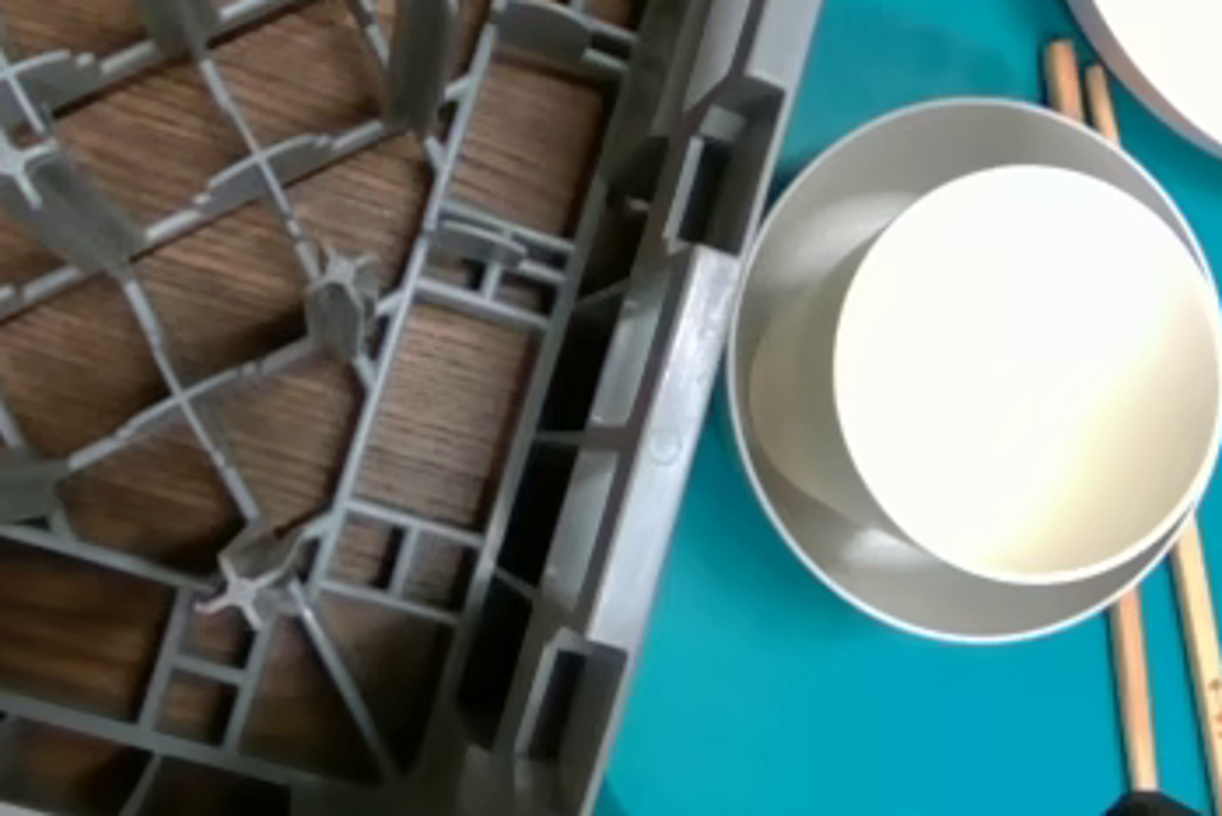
How far apart are the small white cup located at (992, 365) and the teal tray located at (863, 786) in real space, point to point?

About 13.3 centimetres.

depth of the teal tray

About 29.2 centimetres.

For a two-finger grasp, how wide is the small white cup?

About 7.9 centimetres.

